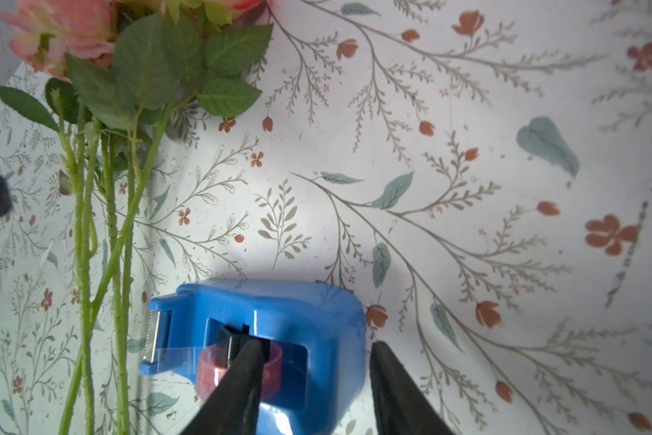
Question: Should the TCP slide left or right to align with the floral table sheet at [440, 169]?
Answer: right

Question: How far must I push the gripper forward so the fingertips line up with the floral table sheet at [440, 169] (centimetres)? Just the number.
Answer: 7.3

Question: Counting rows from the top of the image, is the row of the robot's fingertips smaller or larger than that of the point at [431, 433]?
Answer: smaller

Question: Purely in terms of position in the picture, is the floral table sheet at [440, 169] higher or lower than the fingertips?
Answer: higher

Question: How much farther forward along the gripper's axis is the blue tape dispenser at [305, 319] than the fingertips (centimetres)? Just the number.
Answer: 1.1

